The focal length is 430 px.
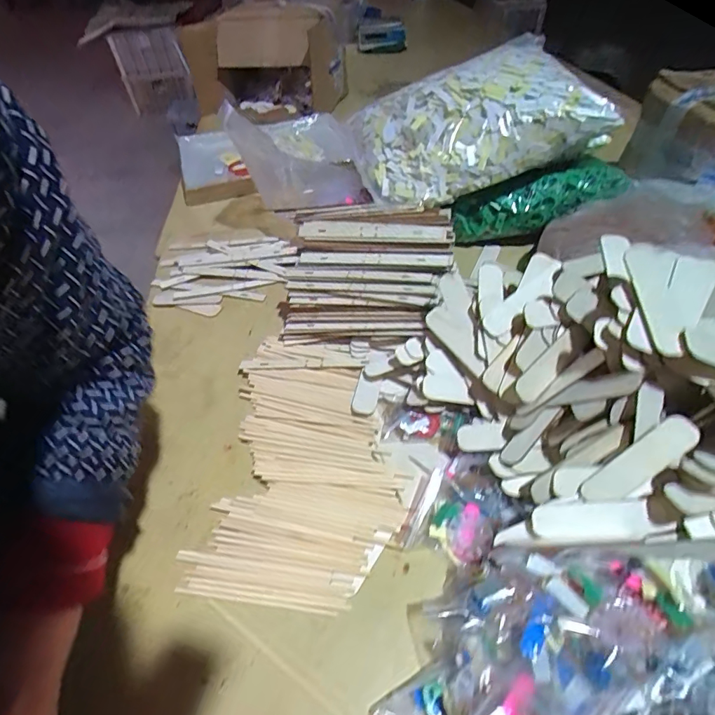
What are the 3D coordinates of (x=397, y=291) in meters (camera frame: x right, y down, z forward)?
(0.051, -0.084, 0.550)

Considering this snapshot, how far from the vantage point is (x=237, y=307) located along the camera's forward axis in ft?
2.174

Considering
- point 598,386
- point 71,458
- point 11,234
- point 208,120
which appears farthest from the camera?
point 208,120

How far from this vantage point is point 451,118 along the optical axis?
2.075 feet

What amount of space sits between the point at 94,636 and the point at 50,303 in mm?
310

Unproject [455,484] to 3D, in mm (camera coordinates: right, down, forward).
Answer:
(98, 127, 434)

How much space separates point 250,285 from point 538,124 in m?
0.475

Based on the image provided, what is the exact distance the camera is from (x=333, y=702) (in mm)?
336

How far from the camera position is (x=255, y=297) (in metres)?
0.670

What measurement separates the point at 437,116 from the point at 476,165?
10.3 centimetres

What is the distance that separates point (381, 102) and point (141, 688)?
790mm

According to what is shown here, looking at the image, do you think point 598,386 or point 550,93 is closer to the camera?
point 598,386

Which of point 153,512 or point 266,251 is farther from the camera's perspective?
point 266,251

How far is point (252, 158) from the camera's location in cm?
71.8

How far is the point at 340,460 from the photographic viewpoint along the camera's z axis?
46.9cm

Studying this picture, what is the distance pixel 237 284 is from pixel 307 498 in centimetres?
38.2

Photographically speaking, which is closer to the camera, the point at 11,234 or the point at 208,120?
the point at 11,234

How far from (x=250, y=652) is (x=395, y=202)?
565 millimetres

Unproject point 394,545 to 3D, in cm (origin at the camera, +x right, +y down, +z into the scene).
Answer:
(3.5, 17.8, 41.2)

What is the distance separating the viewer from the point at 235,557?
412 millimetres

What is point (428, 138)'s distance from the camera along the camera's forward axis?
638mm

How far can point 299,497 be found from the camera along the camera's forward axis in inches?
17.53

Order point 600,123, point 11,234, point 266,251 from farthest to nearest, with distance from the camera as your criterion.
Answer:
point 266,251 → point 600,123 → point 11,234
